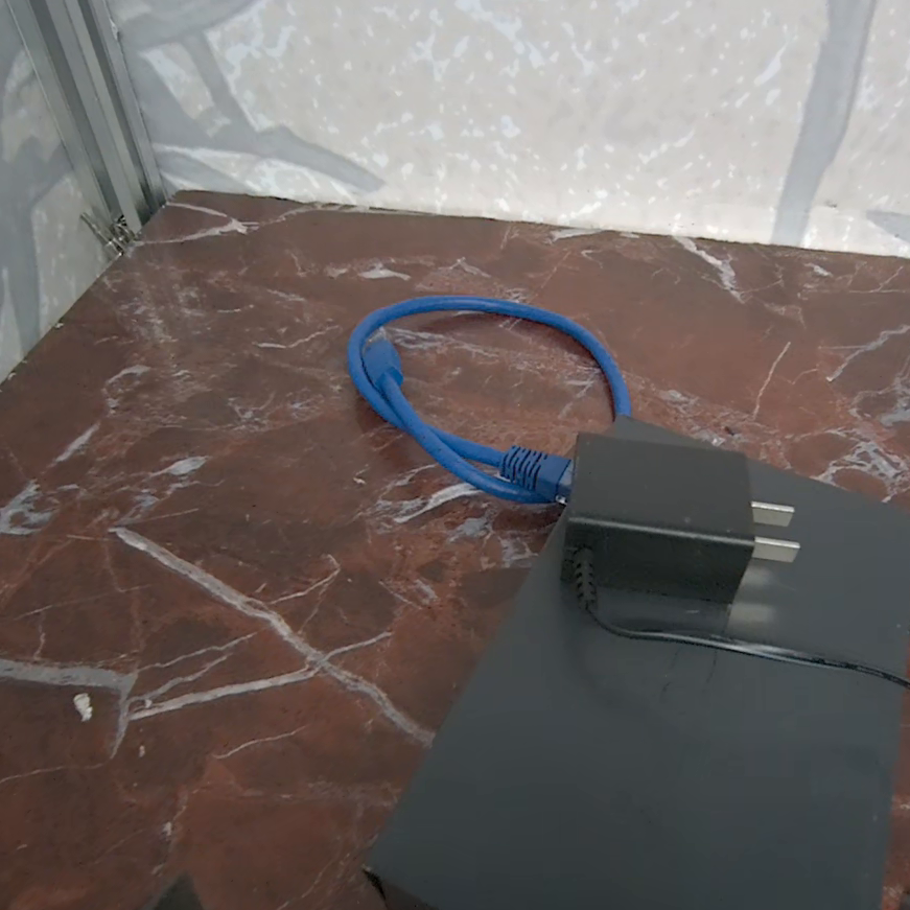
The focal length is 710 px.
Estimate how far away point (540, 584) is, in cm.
19.4
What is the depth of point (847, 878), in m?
0.150
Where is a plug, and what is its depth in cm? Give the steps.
Position in the image: (665, 519)
Edges: (566, 504), (756, 530)
Apparent size = sqrt((756 - 566)**2 + (530 - 504)**2) = 192 px
True size ~ 4.9 cm
Distance from the camera = focal length * true size / apparent size = 710 * 4.9 / 192 = 18.1 cm
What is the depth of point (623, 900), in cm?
14.5
